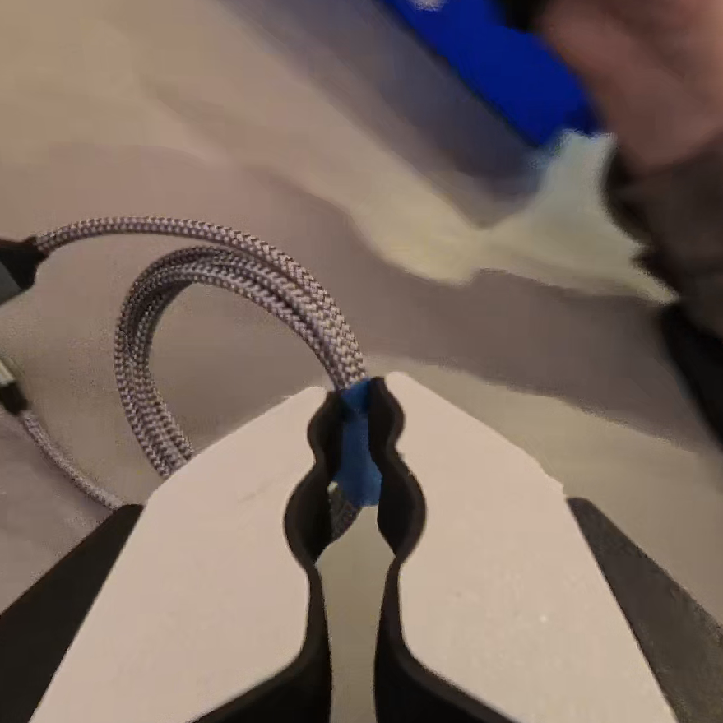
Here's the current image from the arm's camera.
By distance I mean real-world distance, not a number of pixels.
### Say how far point (692, 452) is from point (16, 345). Tell me briefly.
Approximately 14.0 inches.

### What's the distance to point (692, 452) from the camera position? Answer in a sentence.
I'd say 15.2 inches.

### how far is it point (632, 279) to point (340, 629)
Answer in a sentence.
I get 13.3 inches.

### Find the distance between point (16, 345) and the camera. Answer in a sentence.
It's 8.1 inches away.

### So which is further, point (340, 629) or point (145, 683)? Answer in a sentence.
Point (340, 629) lies farther out.

### What is the depth value of point (98, 193)? Answer in a sentence.
The camera is 10.0 inches from point (98, 193).

### Estimate depth: point (199, 99). Answer in a sentence.
I'd estimate 12.3 inches.

